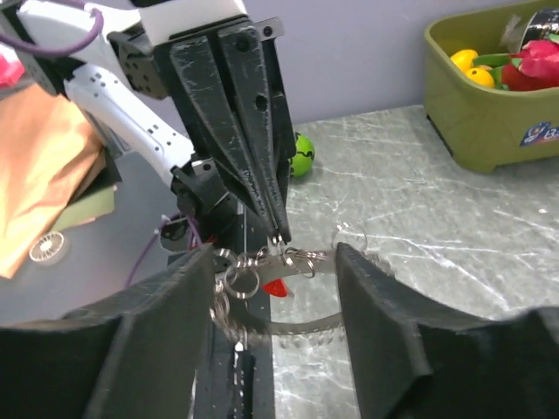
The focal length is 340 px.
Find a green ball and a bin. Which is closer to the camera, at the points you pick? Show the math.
Green ball: at (301, 161), depth: about 60.6 cm
Bin: at (487, 127), depth: about 51.4 cm
Compare the depths: 51.4 < 60.6
Closer to the camera: bin
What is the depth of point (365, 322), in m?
0.092
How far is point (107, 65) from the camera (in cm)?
35.9
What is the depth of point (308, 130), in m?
0.745
